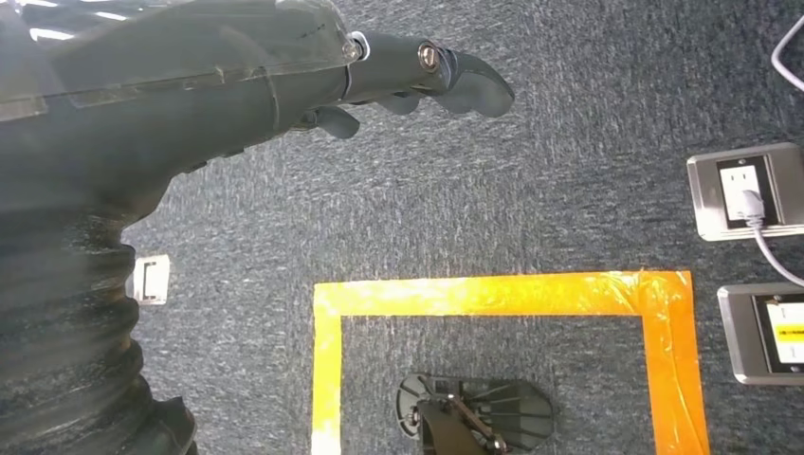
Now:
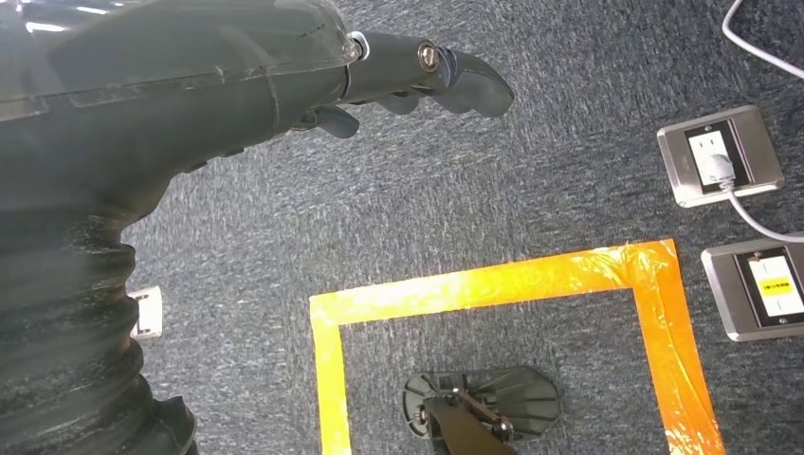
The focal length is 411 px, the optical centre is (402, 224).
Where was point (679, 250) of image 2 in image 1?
[695, 284]
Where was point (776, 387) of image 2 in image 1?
[779, 435]
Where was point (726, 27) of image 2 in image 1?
[776, 57]
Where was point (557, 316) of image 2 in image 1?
[562, 334]
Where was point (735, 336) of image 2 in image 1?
[742, 379]
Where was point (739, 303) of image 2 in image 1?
[751, 345]
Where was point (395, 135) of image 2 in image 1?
[418, 131]
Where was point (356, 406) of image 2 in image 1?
[349, 397]
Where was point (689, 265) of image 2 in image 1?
[704, 300]
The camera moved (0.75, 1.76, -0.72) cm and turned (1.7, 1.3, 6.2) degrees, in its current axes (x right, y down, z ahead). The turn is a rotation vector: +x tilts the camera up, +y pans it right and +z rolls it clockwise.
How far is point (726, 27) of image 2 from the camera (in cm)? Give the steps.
Match in image 1: (776, 57)
Lens distortion: small
Without the rotation = (776, 57) rotated by (-1.7, -1.3, -6.2) degrees = (736, 37)
Parallax in x = 736 - 726 = 10 px
Pixels from centre = 736 - 402 = 334 px
Depth = (focal length * move right - pixels from centre * move ahead) / parallax = (411 * 0.75 - 334 * (-0.72)) / 10 = (308.25 - (-240.48)) / 10 = 548.73 / 10 = 54.9 cm
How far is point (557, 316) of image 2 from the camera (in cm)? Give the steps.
Match in image 1: (562, 334)
Lens distortion: small
Without the rotation = (562, 334) rotated by (-1.7, -1.3, -6.2) degrees = (564, 329)
Parallax in y = 329 - 316 = 13 px
Pixels from centre = 329 - 224 = 105 px
Depth = (focal length * move down - pixels from centre * move ahead) / parallax = (411 * 1.76 - 105 * (-0.72)) / 13 = (723.36 - (-75.6)) / 13 = 798.96 / 13 = 61.5 cm
